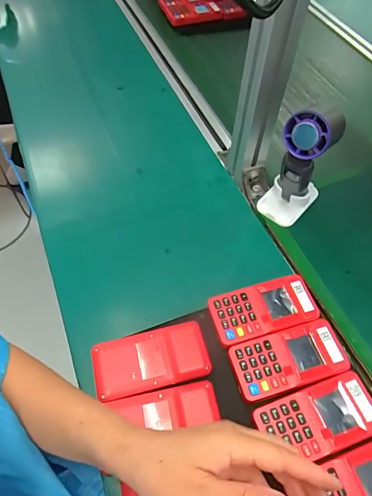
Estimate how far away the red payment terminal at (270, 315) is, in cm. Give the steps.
Opposite edges: (214, 324), (310, 293)
Actual span ≈ 11.8 cm
Span in pixels = √((310 - 214)² + (324 - 293)²) = 101 px
Focal length ≈ 370 px
Distance from the camera = focal length · actual span / span in pixels = 370 · 11.8 / 101 = 43.2 cm
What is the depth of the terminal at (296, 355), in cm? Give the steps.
Opposite edges: (235, 377), (339, 343)
Actual span ≈ 11.9 cm
Span in pixels = √((339 - 235)² + (377 - 343)²) = 109 px
Distance from the camera = focal length · actual span / span in pixels = 370 · 11.9 / 109 = 40.4 cm
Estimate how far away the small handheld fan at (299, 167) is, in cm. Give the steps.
Opposite edges: (329, 111), (281, 227)
Actual span ≈ 16.0 cm
Span in pixels = √((329 - 281)² + (227 - 111)²) = 126 px
Distance from the camera = focal length · actual span / span in pixels = 370 · 16.0 / 126 = 47.0 cm
